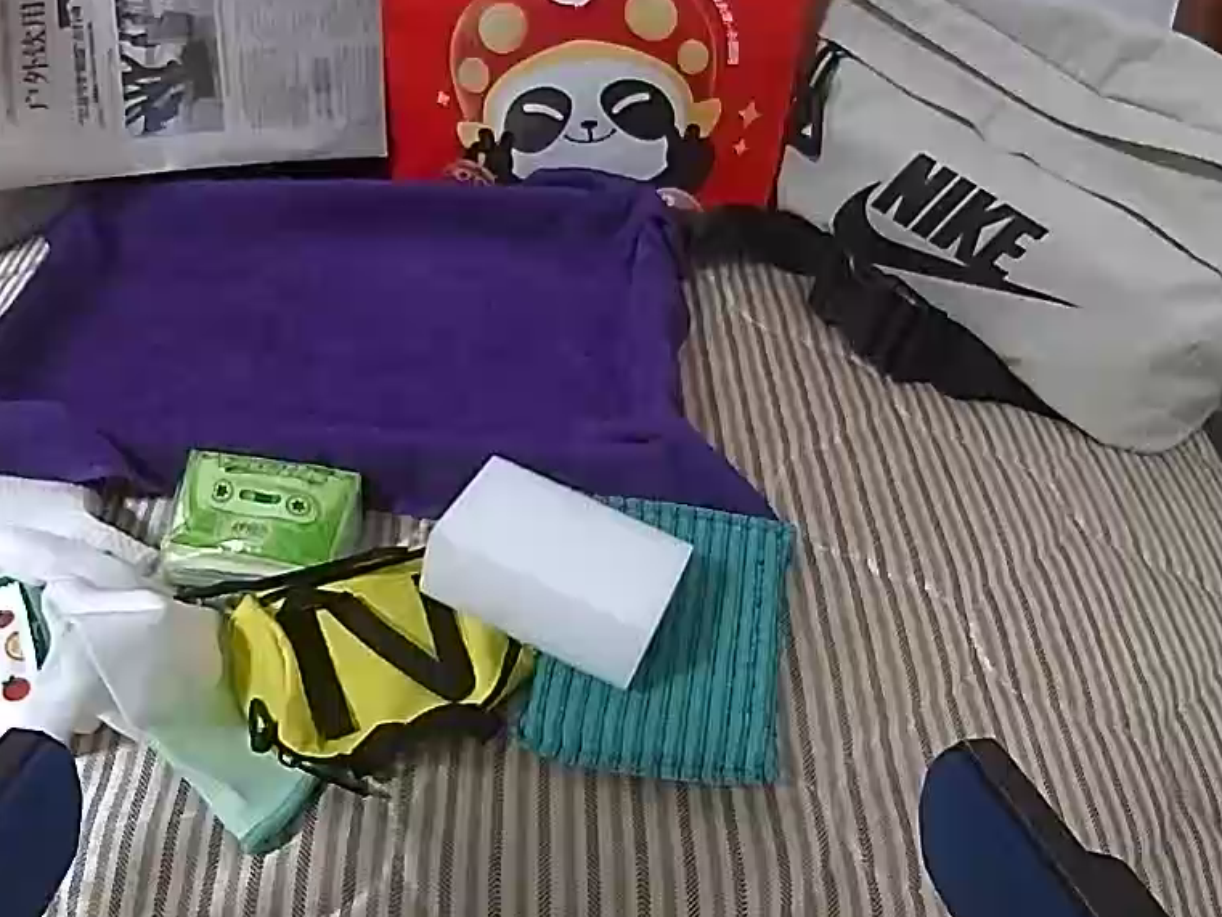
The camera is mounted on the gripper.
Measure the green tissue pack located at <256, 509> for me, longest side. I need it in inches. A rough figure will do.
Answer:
Approximately 3 inches.
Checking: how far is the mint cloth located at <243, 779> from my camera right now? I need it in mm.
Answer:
The depth is 315 millimeters.
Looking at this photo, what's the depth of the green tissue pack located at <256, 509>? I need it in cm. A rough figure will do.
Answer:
That's 38 centimeters.
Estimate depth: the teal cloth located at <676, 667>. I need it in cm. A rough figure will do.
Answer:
Roughly 34 centimeters from the viewpoint.
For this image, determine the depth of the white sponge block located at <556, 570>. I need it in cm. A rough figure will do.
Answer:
About 32 centimeters.
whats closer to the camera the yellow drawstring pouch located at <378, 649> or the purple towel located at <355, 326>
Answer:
It's the yellow drawstring pouch.
